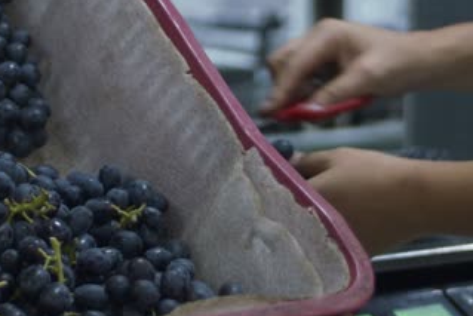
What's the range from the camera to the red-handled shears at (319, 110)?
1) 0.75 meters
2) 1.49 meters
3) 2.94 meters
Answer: 2) 1.49 meters
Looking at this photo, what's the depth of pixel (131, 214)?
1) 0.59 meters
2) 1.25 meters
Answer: 2) 1.25 meters
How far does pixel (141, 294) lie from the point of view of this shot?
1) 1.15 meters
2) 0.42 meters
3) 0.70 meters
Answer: 1) 1.15 meters
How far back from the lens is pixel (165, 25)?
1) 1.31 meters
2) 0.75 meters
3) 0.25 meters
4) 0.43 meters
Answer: 1) 1.31 meters
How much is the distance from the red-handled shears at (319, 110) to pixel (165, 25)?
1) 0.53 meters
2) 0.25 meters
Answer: 2) 0.25 meters
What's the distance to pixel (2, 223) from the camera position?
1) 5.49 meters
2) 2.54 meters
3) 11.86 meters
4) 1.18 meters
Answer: 4) 1.18 meters
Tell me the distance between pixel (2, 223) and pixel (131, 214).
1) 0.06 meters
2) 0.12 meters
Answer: 2) 0.12 meters
